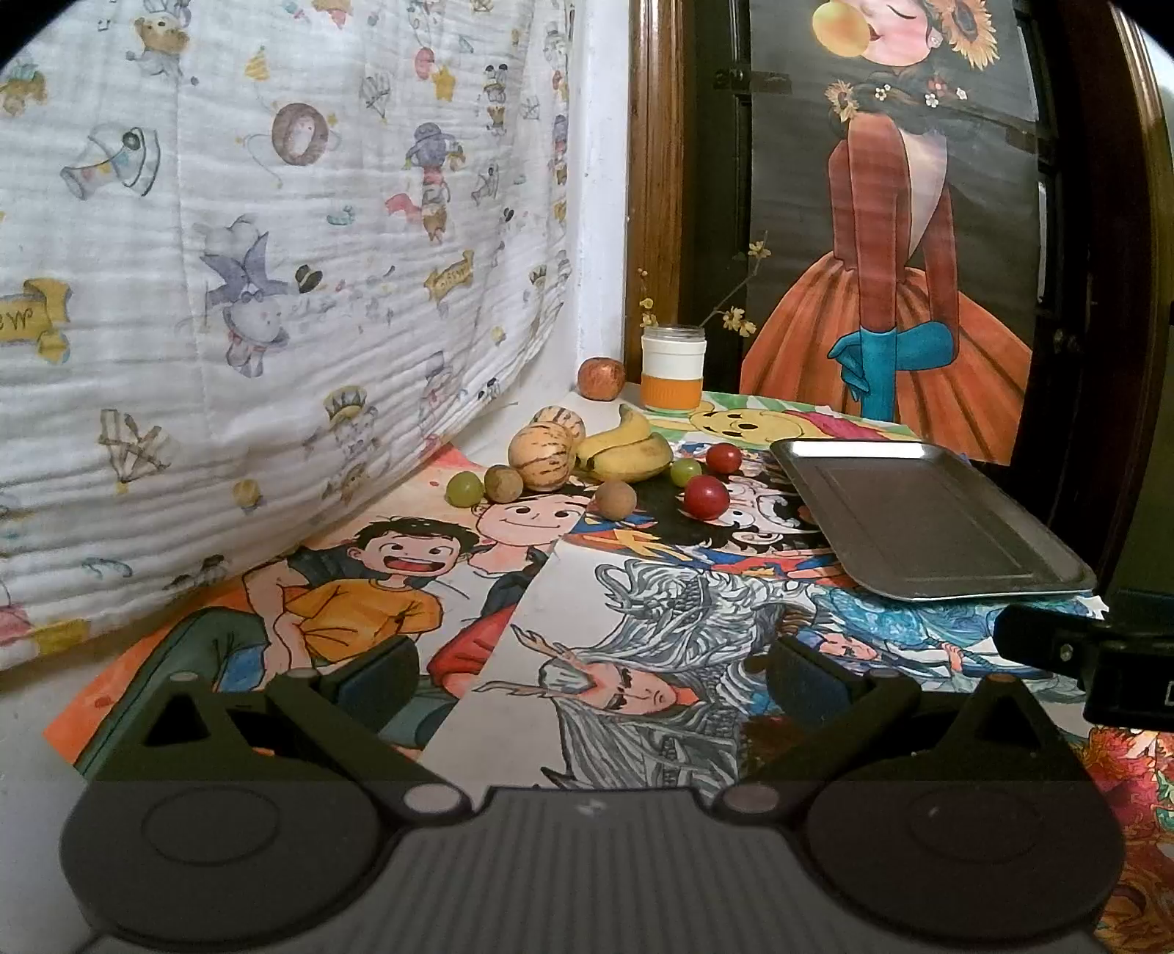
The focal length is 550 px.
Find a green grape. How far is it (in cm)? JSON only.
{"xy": [462, 492], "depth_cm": 37.4}
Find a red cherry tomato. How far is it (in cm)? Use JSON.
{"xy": [706, 498], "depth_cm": 36.7}
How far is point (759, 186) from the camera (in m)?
0.811
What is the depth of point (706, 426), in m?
0.624
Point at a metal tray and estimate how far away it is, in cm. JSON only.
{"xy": [915, 525], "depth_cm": 36.9}
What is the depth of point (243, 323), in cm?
19.7
